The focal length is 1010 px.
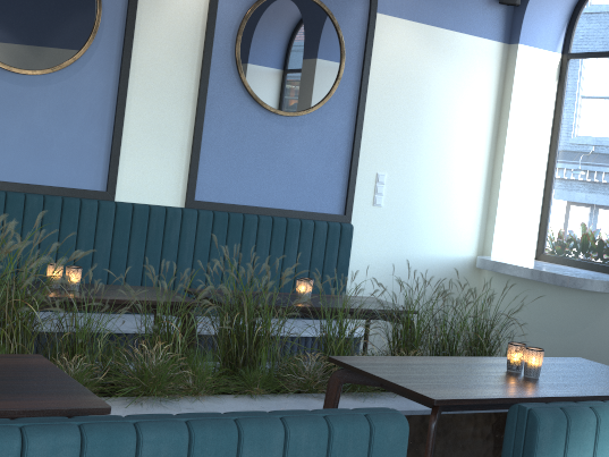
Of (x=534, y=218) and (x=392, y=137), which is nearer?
(x=392, y=137)

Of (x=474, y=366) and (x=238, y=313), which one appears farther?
(x=238, y=313)

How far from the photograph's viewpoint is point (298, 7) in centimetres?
686

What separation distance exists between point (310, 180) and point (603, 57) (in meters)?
2.53

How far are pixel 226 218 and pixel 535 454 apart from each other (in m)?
4.35

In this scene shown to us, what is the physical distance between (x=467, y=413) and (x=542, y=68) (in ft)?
13.1

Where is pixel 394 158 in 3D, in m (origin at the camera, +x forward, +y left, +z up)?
(7.41, -0.66, 0.52)

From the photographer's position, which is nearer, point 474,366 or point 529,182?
point 474,366

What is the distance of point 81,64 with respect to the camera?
6.15 meters

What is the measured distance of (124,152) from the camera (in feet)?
20.8

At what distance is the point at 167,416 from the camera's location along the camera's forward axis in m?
2.06

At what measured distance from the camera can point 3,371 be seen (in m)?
3.14

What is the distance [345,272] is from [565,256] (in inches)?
74.1

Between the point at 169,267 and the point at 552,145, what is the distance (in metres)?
3.38

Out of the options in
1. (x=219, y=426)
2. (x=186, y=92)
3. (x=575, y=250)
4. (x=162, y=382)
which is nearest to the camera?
(x=219, y=426)

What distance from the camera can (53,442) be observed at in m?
1.88

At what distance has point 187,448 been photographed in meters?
2.02

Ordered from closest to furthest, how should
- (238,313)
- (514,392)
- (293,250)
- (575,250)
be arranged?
(514,392) → (238,313) → (293,250) → (575,250)

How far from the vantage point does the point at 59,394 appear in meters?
2.94

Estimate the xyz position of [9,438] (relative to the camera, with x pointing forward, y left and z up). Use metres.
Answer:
(1.84, 0.53, -0.38)

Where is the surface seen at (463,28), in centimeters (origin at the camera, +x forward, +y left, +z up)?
(761, -121, 153)

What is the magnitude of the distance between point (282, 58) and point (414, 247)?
1.80m

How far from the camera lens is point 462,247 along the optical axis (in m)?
7.84
